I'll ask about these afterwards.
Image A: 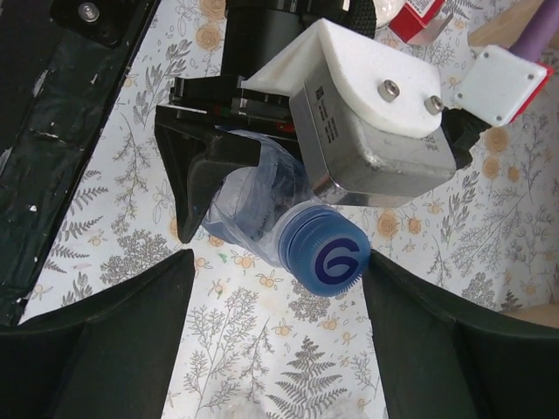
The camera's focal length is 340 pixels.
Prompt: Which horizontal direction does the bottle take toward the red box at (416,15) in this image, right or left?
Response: right

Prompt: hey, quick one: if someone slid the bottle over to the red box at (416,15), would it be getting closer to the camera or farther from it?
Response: farther

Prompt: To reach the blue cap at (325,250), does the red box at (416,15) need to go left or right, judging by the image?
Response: left

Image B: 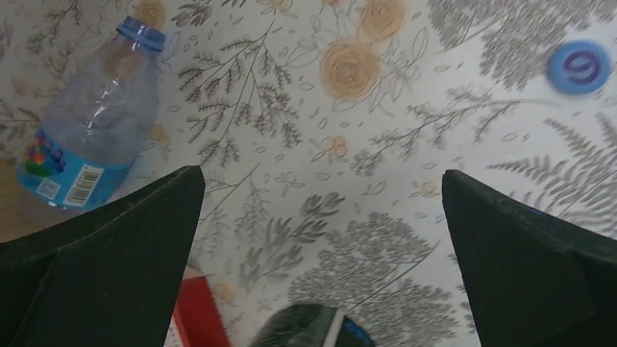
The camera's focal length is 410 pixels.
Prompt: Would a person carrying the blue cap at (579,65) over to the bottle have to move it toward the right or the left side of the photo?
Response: left

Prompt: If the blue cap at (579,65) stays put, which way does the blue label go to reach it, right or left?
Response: right

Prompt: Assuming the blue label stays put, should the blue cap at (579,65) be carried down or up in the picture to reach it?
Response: down

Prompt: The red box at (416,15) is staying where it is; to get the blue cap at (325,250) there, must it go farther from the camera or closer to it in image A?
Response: farther

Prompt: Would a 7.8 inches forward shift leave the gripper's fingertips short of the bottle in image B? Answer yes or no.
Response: No.

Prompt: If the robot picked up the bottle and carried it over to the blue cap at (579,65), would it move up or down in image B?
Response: up

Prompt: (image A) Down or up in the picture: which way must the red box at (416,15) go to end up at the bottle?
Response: down

